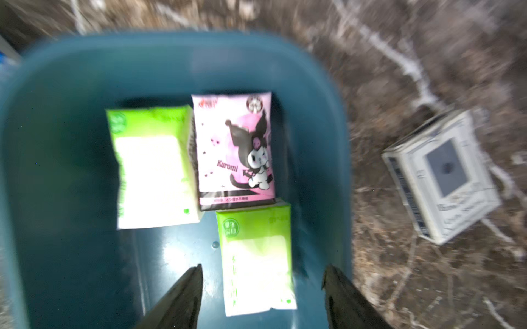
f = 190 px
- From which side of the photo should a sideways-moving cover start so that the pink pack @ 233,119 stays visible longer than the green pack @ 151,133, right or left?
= left
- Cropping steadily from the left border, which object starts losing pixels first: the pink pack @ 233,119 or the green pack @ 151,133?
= the green pack
